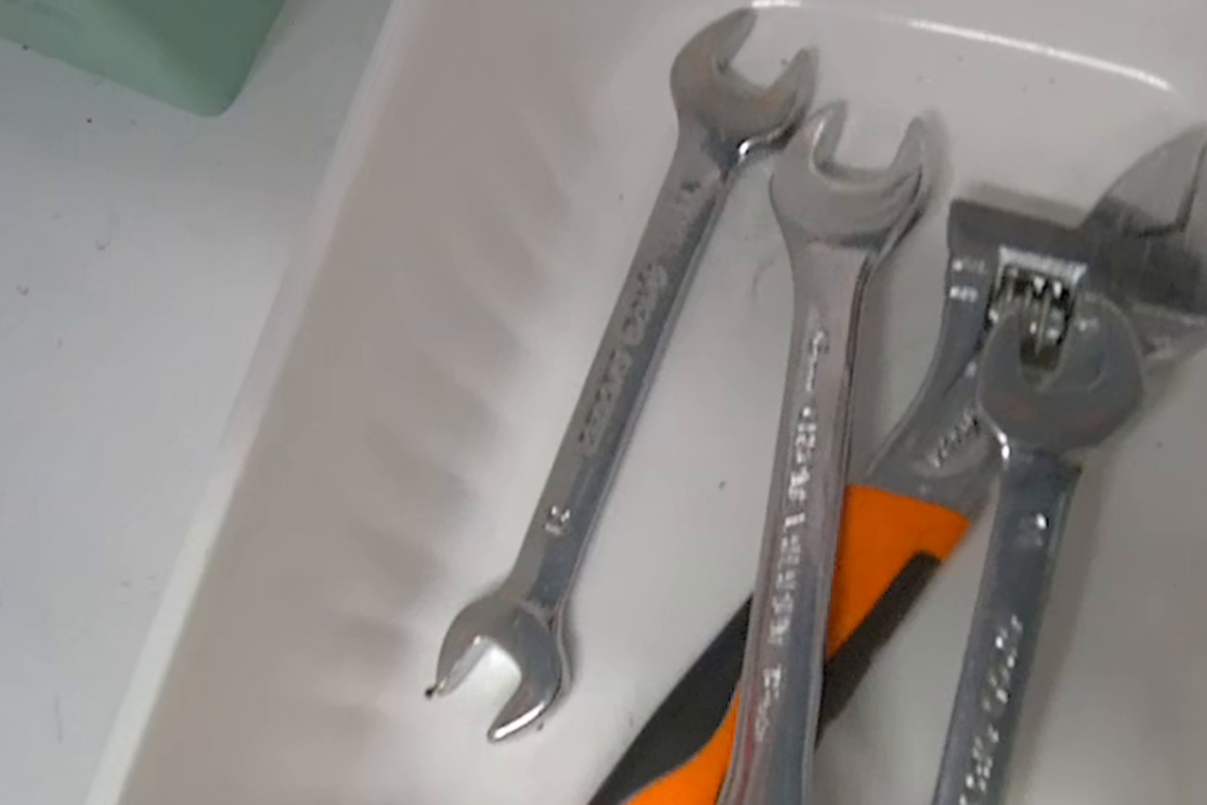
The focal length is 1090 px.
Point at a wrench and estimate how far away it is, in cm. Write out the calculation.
Pixel: (731, 113)
Edge pixels: (502, 655), (742, 79)
Size in the image = √((742 - 502)² + (655 - 79)²) = 624 px
Real size ≈ 12.5 cm
Depth = focal length · real size / size in the image = 1090 · 12.5 / 624 = 21.8 cm
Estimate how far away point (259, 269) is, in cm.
24.7
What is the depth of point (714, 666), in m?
0.21
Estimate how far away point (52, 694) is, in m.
0.24
